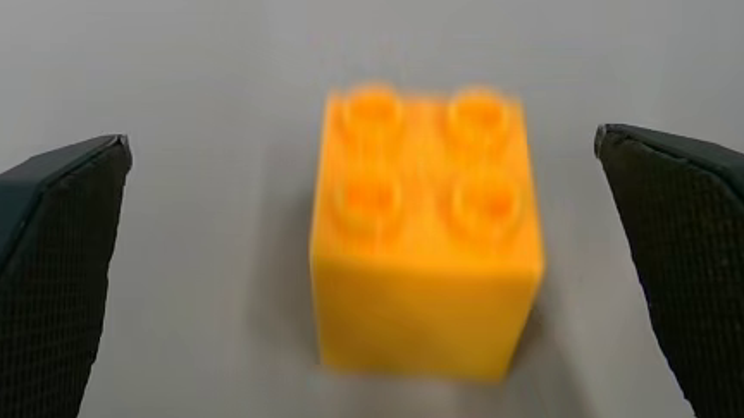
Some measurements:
the orange-yellow cube measured width (cm)	3.4
the orange-yellow cube size along longest axis (cm)	4.9
the orange-yellow cube camera range (cm)	9.9
